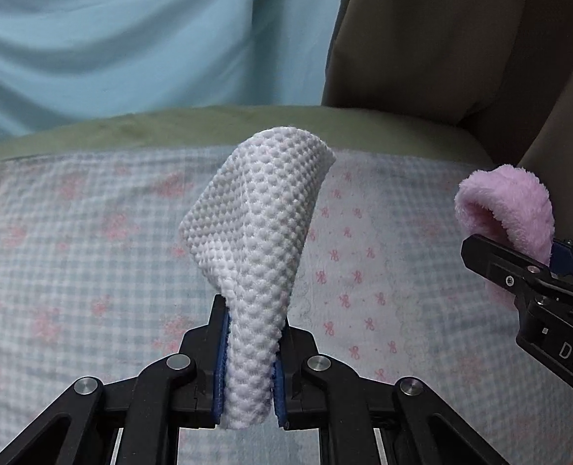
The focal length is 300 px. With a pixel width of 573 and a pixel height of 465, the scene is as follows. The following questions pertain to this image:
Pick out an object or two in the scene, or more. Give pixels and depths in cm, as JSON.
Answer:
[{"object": "checked blue-and-pink floral sheet", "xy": [52, 272], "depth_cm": 29.1}, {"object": "white dimpled cloth", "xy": [259, 243], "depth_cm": 10.2}]

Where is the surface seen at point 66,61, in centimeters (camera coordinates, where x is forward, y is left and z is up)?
(48.3, 49.9, 40.7)

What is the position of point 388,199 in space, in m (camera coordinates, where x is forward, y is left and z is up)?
(0.429, -0.150, 0.047)

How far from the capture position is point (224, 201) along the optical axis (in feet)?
0.405

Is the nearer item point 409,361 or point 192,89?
point 409,361

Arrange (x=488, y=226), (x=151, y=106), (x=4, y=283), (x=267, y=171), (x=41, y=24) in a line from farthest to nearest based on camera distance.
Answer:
(x=151, y=106) → (x=41, y=24) → (x=4, y=283) → (x=488, y=226) → (x=267, y=171)

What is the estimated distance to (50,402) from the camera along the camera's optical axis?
0.214 metres

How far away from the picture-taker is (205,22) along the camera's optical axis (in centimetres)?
52.7

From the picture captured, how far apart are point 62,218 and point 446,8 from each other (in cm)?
69.6

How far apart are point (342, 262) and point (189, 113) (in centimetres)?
35.7

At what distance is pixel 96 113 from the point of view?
62.8 cm

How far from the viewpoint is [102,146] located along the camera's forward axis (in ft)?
1.333

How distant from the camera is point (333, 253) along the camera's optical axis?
1.213 ft

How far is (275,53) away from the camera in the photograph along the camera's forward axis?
0.630 meters

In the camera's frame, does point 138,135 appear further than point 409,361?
Yes

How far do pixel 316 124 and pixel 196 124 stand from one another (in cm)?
20.3

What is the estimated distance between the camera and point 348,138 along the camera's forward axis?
0.487m

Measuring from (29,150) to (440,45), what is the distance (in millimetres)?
769
